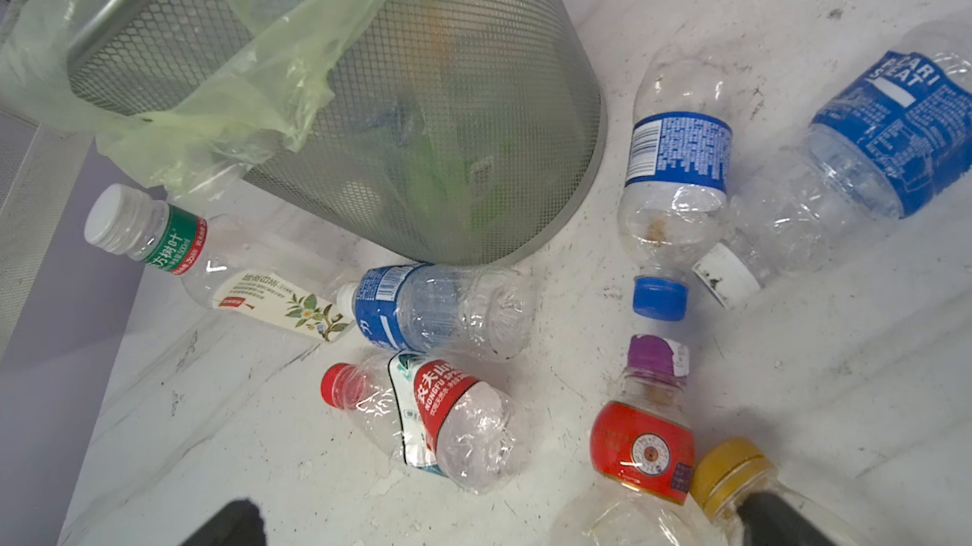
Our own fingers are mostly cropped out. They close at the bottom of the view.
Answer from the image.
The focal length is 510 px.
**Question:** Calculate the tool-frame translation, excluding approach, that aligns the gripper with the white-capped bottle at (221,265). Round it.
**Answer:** left 19 centimetres; down 9 centimetres

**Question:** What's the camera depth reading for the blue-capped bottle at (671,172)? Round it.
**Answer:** 29 centimetres

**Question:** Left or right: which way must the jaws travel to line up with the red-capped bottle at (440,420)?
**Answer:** left

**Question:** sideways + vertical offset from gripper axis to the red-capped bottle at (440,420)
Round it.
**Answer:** left 3 centimetres; down 14 centimetres

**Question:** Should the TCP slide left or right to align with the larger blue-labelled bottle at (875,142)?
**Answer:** right

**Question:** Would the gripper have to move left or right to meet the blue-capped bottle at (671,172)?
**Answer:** right

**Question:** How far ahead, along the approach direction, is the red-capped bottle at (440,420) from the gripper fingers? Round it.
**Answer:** 16 centimetres

